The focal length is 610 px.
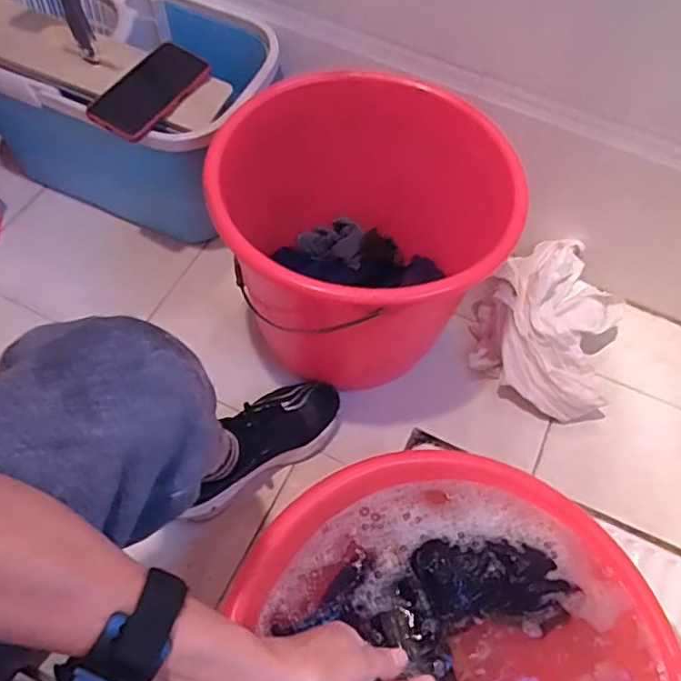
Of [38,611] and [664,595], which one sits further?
[664,595]

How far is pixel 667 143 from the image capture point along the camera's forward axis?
814 millimetres

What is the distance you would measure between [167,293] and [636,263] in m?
0.752

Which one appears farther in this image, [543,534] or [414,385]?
[414,385]

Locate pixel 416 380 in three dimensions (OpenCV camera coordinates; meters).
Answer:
(0.119, 0.062, 0.941)

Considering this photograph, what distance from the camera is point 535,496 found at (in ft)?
2.350

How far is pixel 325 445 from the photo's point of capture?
0.839m

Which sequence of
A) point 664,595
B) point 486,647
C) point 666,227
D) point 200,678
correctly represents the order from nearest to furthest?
point 200,678, point 486,647, point 664,595, point 666,227

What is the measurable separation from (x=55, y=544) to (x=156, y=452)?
0.072 metres

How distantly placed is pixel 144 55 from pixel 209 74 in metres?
0.089

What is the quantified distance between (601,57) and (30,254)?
91.3 centimetres

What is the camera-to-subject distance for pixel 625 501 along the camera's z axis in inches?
33.43

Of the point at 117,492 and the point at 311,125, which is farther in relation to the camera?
the point at 311,125

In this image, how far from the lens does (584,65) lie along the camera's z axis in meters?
0.798

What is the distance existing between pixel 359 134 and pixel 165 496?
605 millimetres

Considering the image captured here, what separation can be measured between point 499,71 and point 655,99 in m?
0.204

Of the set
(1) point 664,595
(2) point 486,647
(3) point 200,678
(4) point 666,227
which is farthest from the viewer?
(4) point 666,227

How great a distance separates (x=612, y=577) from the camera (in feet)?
2.182

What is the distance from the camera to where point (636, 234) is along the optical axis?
0.928 meters

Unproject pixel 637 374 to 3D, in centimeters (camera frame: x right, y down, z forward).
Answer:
(46.6, 5.3, 94.8)

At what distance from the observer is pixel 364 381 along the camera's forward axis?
2.843 ft

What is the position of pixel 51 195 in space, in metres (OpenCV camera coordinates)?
(-0.502, -0.252, 1.051)

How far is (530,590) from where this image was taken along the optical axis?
65.7 cm
